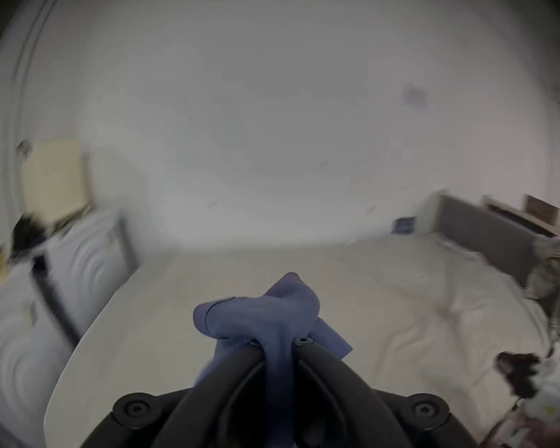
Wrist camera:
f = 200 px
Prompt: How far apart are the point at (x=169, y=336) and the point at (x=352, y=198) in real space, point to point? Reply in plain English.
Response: In the real scene, the point at (x=169, y=336) and the point at (x=352, y=198) are separated by 46 in, point to point.

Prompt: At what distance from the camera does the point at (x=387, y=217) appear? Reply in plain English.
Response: As far as I can tell, the point at (x=387, y=217) is 49 in from the camera.

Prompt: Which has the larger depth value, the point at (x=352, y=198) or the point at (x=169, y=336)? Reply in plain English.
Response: Of the two, the point at (x=352, y=198) and the point at (x=169, y=336), the farther is the point at (x=352, y=198).

